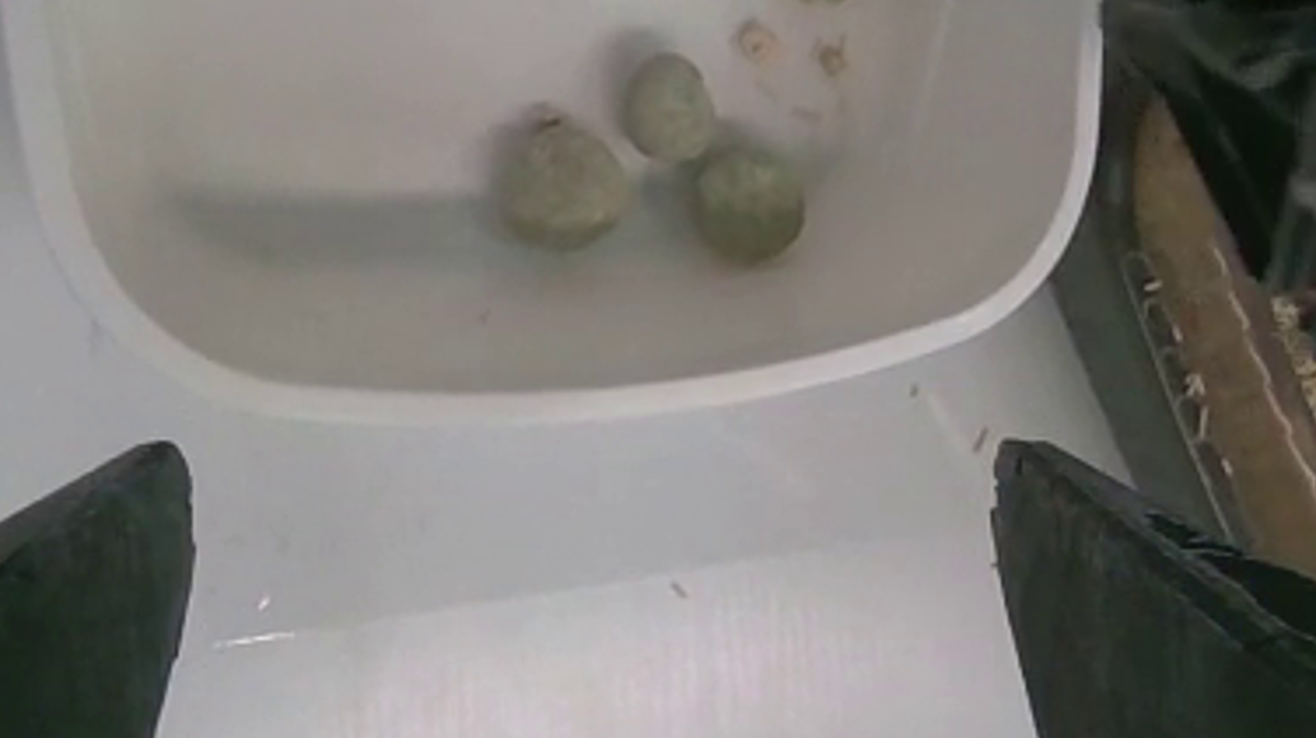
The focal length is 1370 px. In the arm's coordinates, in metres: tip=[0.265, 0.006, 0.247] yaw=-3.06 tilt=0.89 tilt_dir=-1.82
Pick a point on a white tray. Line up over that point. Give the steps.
White tray: at (285, 26)
Going straight down, the gripper lands at: (314, 352)
Gap right in the picture: about 0.003 m
Gap up in the picture: about 0.082 m
Picture right, in the arm's axes = (cos(yaw), sin(yaw)) = (cos(-3.06), sin(-3.06)) = (-0.997, -0.082)
Picture up, in the arm's axes = (-sin(yaw), cos(yaw)) = (0.082, -0.997)
Move = gap right * picture right + gap up * picture up = 0.003 * (-0.997, -0.082) + 0.082 * (0.082, -0.997) = (0.004, -0.082) m
Target = tip + move = (0.265, 0.006) + (0.004, -0.082) = (0.269, -0.076) m
Distance to move = sqrt(0.004^2 + (-0.082)^2) = 0.082 m
Lined up before the move (within 0.02 m)? 0.082 >= 0.02, so no
